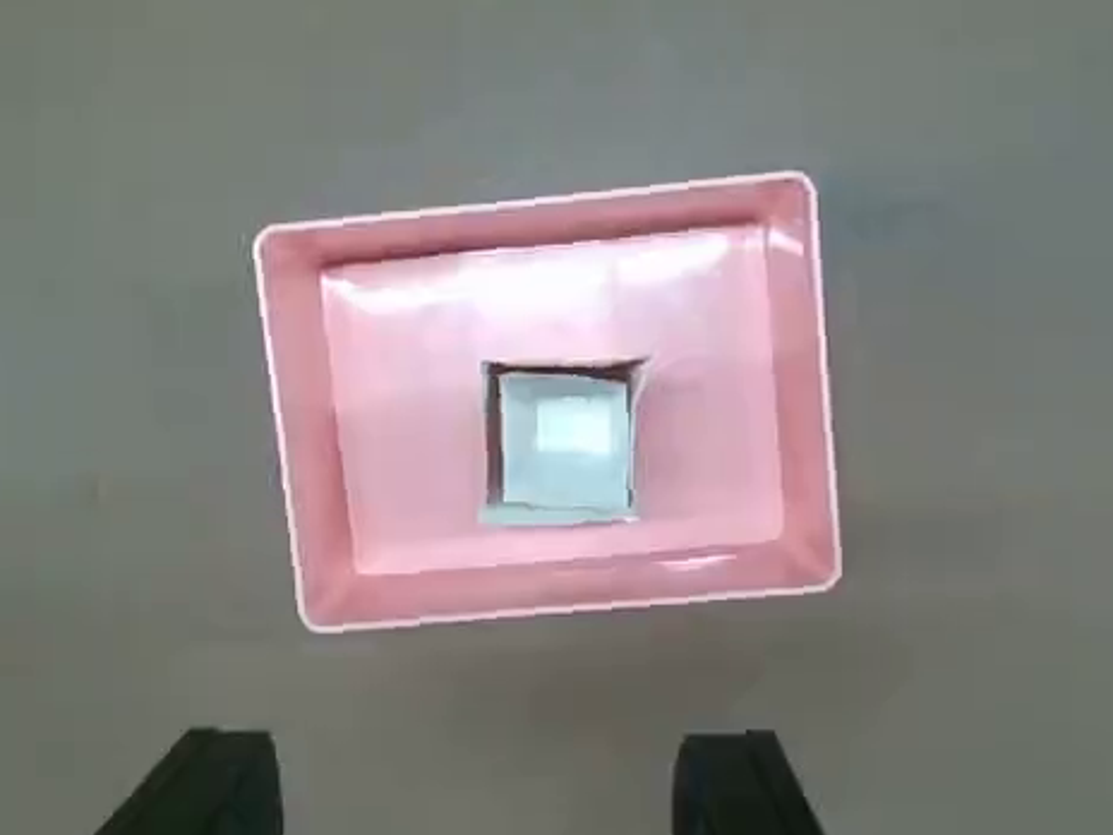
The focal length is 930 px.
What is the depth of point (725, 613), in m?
0.64
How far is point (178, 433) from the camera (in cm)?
64.6
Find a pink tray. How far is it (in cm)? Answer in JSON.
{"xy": [387, 308], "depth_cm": 63.0}
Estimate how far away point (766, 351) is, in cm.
62.4
